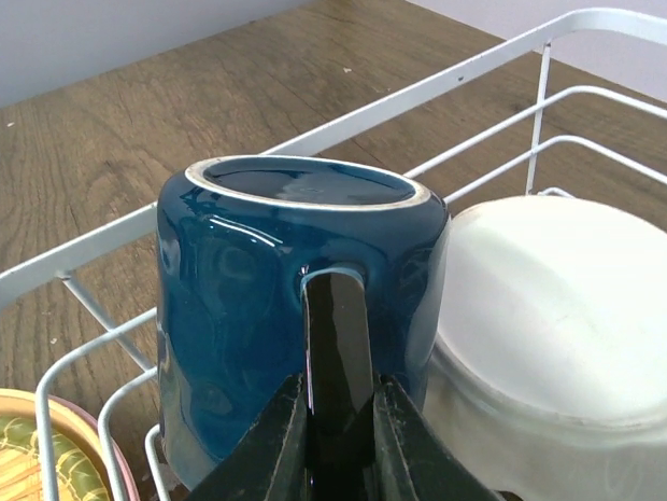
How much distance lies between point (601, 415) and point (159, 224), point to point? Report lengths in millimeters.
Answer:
146 mm
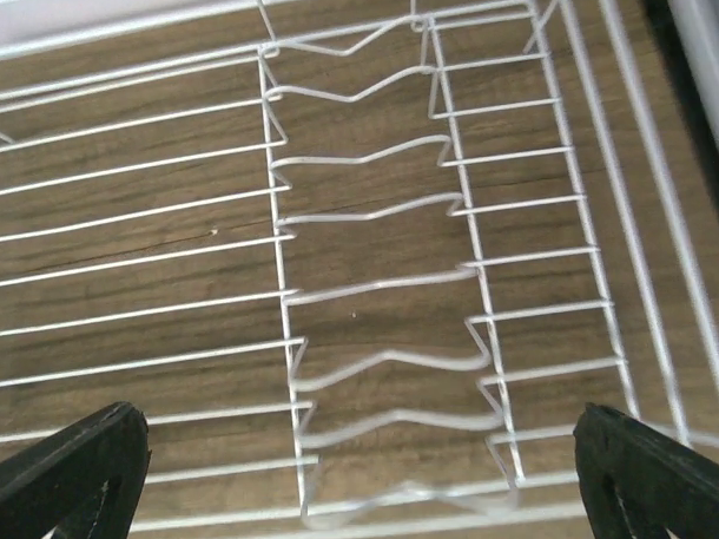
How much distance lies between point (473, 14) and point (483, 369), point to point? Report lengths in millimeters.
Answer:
236 mm
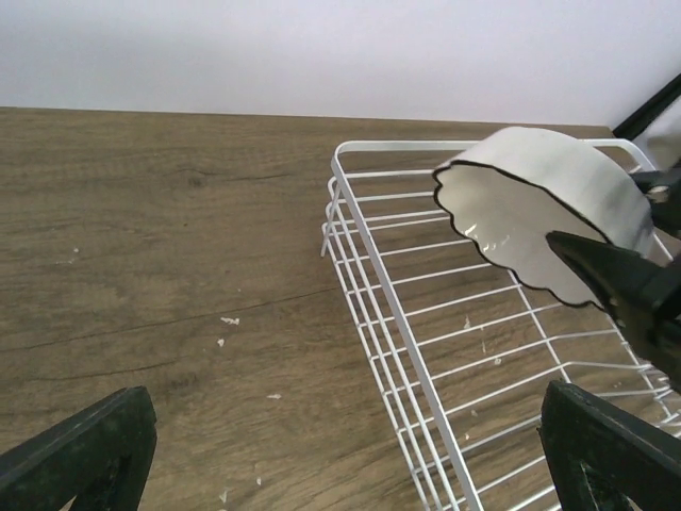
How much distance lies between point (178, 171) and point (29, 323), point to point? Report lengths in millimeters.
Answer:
178 mm
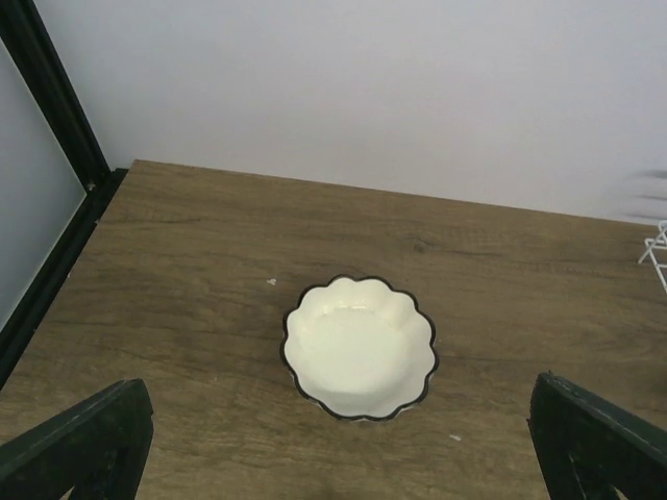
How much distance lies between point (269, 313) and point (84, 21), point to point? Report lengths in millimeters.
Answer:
343 mm
